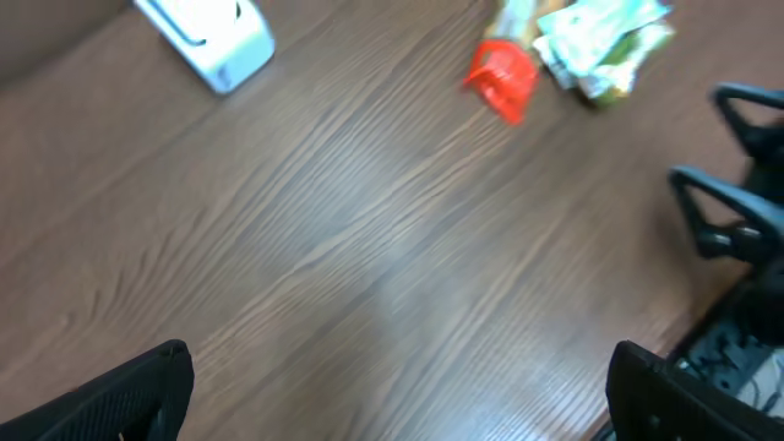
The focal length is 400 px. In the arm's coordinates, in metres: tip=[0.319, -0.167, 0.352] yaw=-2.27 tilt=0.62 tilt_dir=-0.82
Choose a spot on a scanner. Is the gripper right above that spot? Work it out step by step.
Scanner: pixel (210, 36)
Going straight down, the gripper lands at: (364, 301)
Gap right in the image ~ -0.169 m
Gap up in the image ~ 0.274 m
Image right, in the arm's axes = (cos(yaw), sin(yaw)) = (cos(-2.27), sin(-2.27)) = (-0.644, -0.765)
Image up, in the arm's axes = (-sin(yaw), cos(yaw)) = (0.765, -0.644)
Move = gap right * image right + gap up * image up = -0.169 * (-0.644, -0.765) + 0.274 * (0.765, -0.644) = (0.318, -0.047) m
Goal = tip + move = (0.319, -0.167) + (0.318, -0.047) = (0.637, -0.214) m
Distance to move = sqrt(0.318**2 + (-0.047)**2) = 0.321 m
Lined up (within 0.02 m)? 0.321 >= 0.02, so no
